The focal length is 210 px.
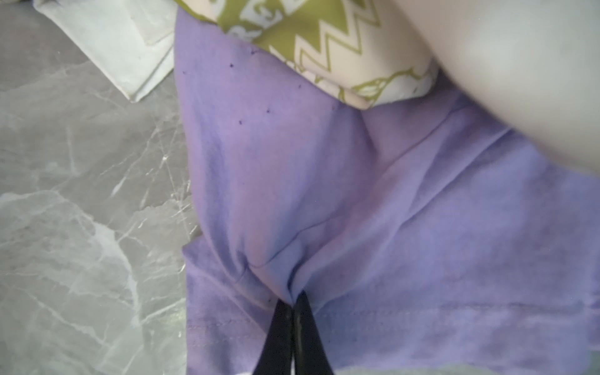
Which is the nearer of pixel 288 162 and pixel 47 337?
pixel 288 162

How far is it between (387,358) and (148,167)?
14.1 cm

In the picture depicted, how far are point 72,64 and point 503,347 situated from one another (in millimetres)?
236

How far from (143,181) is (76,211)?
1.57 inches

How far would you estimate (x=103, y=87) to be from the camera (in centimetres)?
11.0

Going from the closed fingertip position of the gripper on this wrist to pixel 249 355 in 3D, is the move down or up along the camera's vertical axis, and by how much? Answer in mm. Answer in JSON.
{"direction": "down", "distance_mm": 25}

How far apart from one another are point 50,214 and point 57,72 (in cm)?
7.0

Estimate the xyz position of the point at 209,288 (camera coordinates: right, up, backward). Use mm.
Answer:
(-40, -48, -101)

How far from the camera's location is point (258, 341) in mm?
98

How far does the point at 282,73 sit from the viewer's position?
0.084m

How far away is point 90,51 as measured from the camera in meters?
0.104

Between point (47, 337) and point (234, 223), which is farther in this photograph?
point (47, 337)

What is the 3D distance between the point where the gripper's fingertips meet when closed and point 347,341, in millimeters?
31

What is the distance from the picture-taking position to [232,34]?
6.2 cm

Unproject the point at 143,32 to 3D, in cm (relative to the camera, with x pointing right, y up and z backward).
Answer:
(-7.3, 6.8, -10.2)

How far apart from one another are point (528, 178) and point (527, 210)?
0.012 meters

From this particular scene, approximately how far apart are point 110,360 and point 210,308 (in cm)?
6.2

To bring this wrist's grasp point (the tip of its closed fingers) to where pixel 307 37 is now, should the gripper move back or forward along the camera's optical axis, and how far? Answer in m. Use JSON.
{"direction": "back", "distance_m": 0.033}

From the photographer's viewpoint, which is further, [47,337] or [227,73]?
[47,337]

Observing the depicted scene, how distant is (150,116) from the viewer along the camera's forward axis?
0.107 m

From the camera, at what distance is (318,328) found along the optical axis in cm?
9.7

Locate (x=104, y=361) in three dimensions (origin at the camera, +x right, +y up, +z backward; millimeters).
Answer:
(-97, -86, -108)

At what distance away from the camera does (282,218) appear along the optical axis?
8.6 cm

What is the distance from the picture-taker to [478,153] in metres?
0.083

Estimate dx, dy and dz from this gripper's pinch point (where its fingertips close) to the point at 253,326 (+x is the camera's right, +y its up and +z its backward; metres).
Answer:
(-0.017, -0.013, -0.004)
